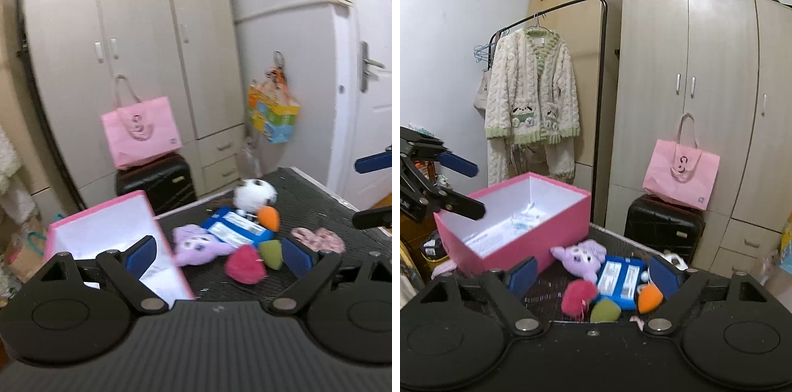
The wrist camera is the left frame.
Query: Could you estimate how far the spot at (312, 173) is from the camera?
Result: Around 0.972 meters.
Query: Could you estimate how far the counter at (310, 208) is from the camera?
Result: Around 0.456 meters.
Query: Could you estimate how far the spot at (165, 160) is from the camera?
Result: Around 1.049 meters.
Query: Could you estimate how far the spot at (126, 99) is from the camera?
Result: Around 0.970 meters.
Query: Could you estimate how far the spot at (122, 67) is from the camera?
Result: Around 0.884 meters.
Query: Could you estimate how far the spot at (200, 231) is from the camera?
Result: Around 0.427 meters.
